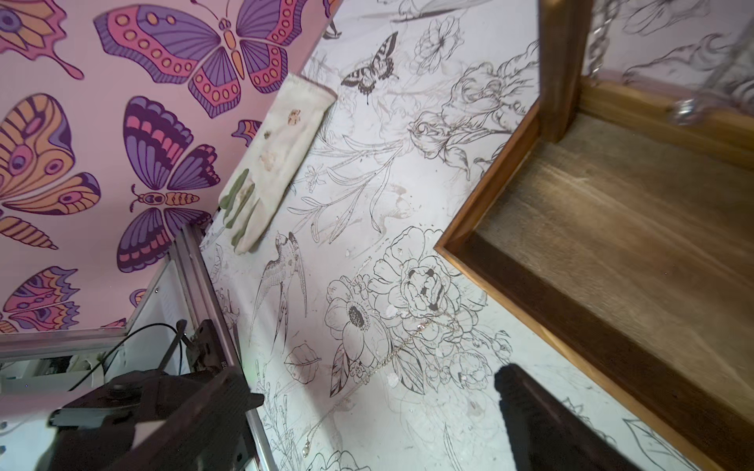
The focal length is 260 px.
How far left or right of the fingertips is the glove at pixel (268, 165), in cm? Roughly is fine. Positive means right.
-16
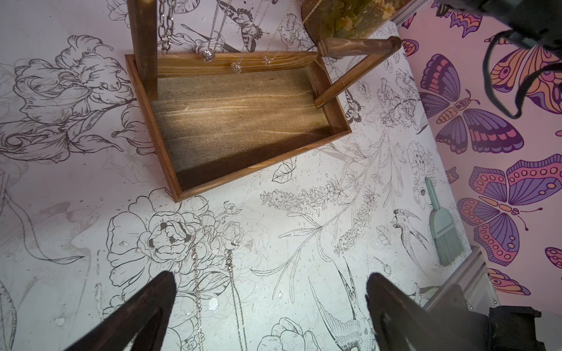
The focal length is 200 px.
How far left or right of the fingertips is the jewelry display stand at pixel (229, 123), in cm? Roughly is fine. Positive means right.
-6
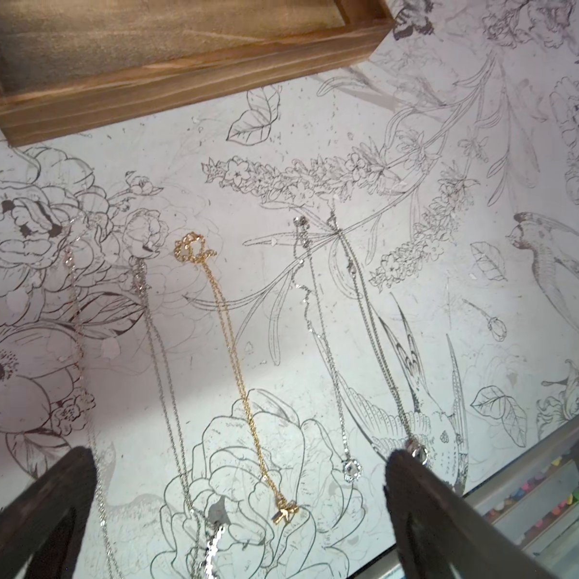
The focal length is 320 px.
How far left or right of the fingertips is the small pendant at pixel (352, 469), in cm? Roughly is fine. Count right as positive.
8
